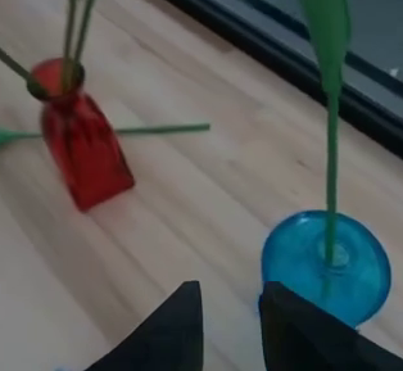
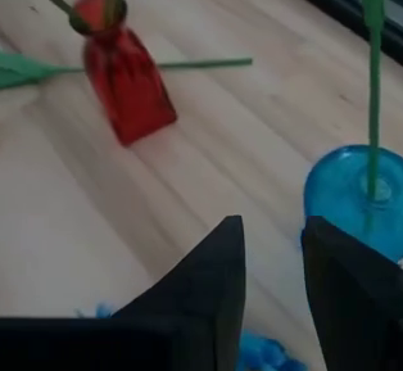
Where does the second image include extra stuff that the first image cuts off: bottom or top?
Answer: bottom
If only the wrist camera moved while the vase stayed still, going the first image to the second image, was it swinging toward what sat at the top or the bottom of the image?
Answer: the bottom
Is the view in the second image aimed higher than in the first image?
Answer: no
